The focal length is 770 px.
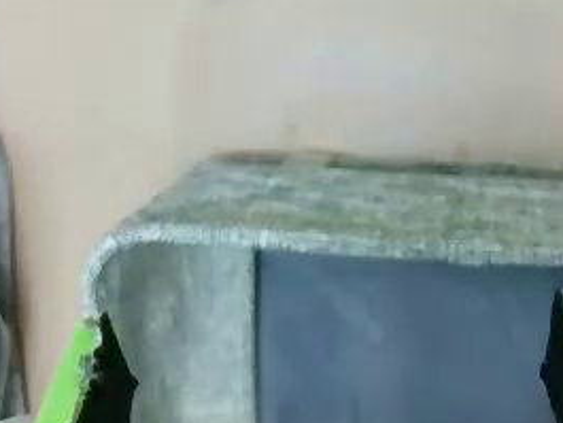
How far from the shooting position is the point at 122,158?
41.8cm

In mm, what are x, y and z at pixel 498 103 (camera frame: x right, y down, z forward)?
(100, -49, 345)

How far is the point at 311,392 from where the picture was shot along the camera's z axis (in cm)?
38.8

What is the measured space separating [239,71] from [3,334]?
0.21 metres

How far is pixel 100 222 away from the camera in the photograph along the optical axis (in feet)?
1.41

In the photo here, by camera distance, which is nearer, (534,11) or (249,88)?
(534,11)

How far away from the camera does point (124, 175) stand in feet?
1.38

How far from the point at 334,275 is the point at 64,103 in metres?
0.18

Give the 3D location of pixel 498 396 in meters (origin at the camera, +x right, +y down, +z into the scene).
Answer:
(0.105, 0.092, 0.364)

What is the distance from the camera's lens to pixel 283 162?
1.223 feet

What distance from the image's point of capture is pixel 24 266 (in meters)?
0.45

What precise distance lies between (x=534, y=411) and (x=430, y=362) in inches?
2.28

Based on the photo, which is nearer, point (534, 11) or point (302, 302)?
point (534, 11)

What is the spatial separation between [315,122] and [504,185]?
0.10 metres

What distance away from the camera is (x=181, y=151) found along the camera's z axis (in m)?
0.41

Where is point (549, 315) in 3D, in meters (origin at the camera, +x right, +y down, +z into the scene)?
(0.124, 0.050, 0.346)

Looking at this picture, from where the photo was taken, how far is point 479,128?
35.0 cm

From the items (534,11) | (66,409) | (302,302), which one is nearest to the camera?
(66,409)

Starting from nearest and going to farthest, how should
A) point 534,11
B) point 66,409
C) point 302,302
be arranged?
point 66,409 → point 534,11 → point 302,302

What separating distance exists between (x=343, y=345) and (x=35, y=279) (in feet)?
0.64

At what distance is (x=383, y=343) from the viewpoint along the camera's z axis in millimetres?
374

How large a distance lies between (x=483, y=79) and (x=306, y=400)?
18.2cm
